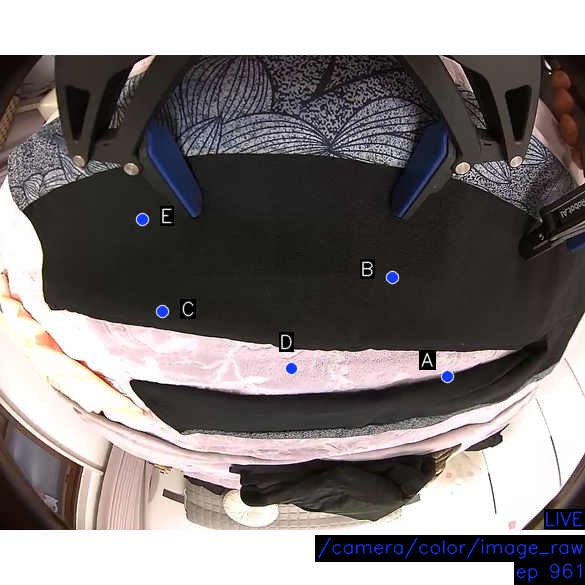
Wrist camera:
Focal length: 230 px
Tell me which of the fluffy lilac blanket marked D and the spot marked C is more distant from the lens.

the fluffy lilac blanket marked D

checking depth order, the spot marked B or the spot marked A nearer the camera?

the spot marked B

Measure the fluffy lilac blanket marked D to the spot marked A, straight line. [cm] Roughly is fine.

16 centimetres

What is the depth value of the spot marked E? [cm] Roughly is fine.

10 centimetres

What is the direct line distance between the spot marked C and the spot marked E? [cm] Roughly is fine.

6 centimetres

